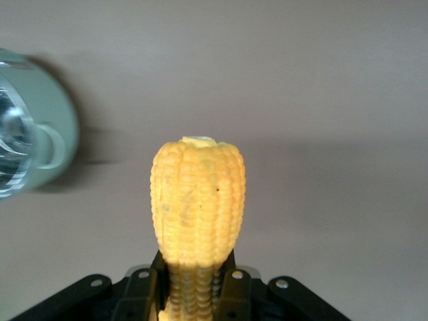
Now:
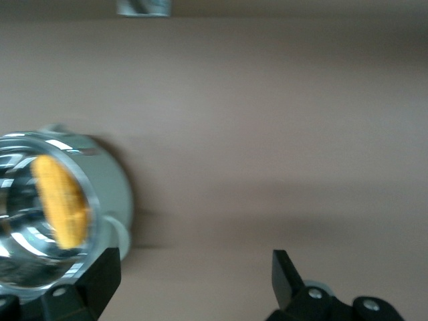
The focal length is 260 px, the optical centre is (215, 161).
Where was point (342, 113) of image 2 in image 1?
[274, 22]
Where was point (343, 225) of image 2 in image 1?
[275, 136]
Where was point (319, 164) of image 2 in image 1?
[252, 77]
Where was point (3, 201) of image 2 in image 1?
out of view
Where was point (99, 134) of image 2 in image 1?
[36, 53]
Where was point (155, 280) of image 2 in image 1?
[108, 192]
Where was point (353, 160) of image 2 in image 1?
[285, 71]
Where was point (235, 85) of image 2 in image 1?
out of view
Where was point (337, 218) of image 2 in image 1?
[269, 129]
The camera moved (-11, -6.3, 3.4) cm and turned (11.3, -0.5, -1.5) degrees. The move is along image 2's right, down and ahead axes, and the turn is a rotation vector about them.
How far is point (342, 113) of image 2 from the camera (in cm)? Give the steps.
Match in image 1: (274, 22)
Lens distortion: small
With the camera's turn undone = (274, 22) rotated by (-11.3, 0.5, 1.5) degrees = (274, 84)
Disparity in x = 274 - 342 = -68 px
Pixels from centre = 274 - 215 = 59 px
Depth = (focal length · move right - pixels from centre · move ahead) / disparity = (260 · (-11) - 59 · 3.4) / (-68) = (-2860 - 200.6) / (-68) = -3060.6 / (-68) = 45.0 cm
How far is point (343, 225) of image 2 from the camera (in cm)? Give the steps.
Match in image 1: (275, 136)
Lens distortion: small
With the camera's turn undone = (275, 136) rotated by (-11.3, 0.5, 1.5) degrees = (277, 189)
Disparity in x = 277 - 343 = -66 px
Pixels from centre = 277 - 215 = 62 px
Depth = (focal length · move right - pixels from centre · move ahead) / disparity = (260 · (-11) - 62 · 3.4) / (-66) = (-2860 - 210.8) / (-66) = -3070.8 / (-66) = 46.5 cm
